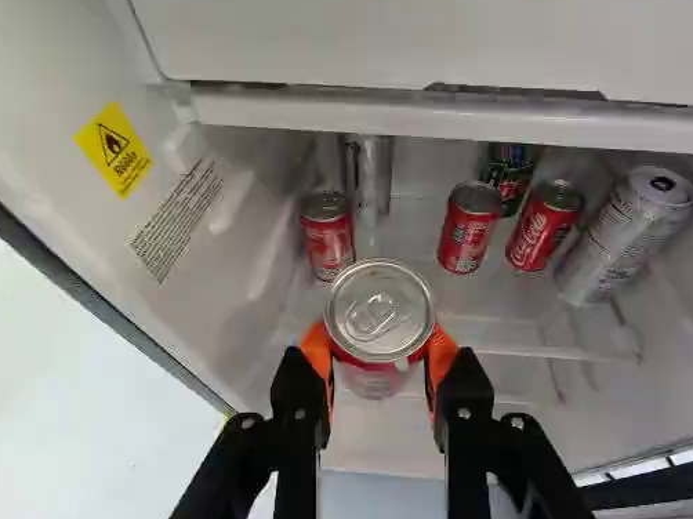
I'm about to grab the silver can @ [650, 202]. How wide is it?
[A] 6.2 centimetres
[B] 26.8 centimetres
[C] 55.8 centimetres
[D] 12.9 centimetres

[A] 6.2 centimetres

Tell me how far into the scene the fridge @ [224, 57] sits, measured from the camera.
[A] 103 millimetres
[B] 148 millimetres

[B] 148 millimetres

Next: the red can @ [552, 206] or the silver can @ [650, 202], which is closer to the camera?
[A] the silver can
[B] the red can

[A] the silver can

